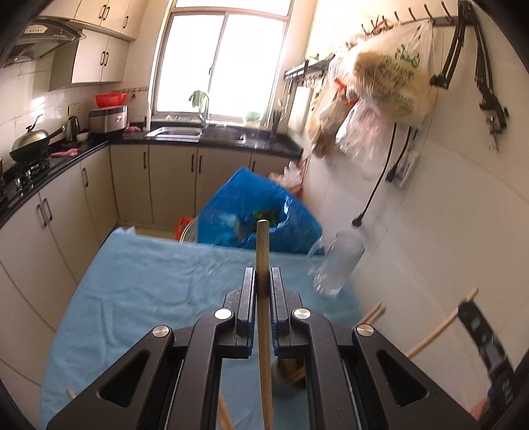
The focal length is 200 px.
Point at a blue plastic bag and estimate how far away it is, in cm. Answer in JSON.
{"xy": [226, 221], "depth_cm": 75.4}
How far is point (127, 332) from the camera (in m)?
0.285
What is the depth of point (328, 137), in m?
0.884
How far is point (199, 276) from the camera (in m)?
0.457
